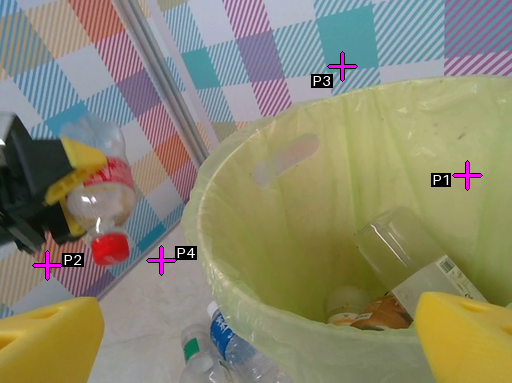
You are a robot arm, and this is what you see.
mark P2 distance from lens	64.4 cm
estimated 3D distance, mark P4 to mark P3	52.8 cm
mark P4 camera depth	68.9 cm
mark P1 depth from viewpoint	29.9 cm
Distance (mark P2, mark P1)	73.7 cm
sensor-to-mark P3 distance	51.1 cm
